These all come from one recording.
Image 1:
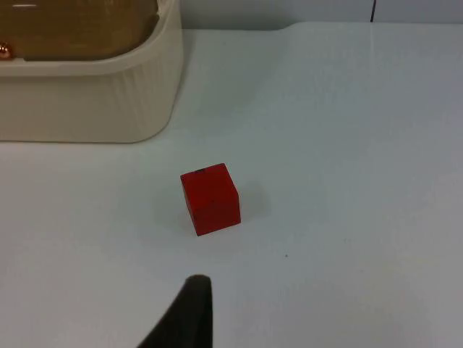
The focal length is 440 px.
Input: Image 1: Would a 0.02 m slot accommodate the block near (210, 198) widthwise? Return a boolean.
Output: false
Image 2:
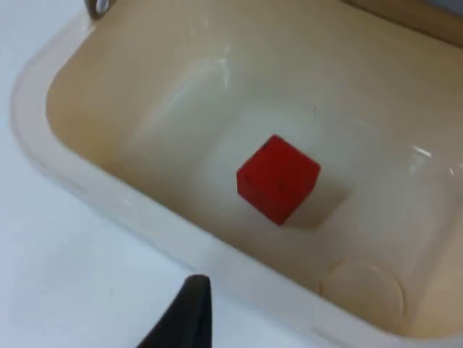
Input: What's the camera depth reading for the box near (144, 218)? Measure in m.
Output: I'd estimate 0.255 m.
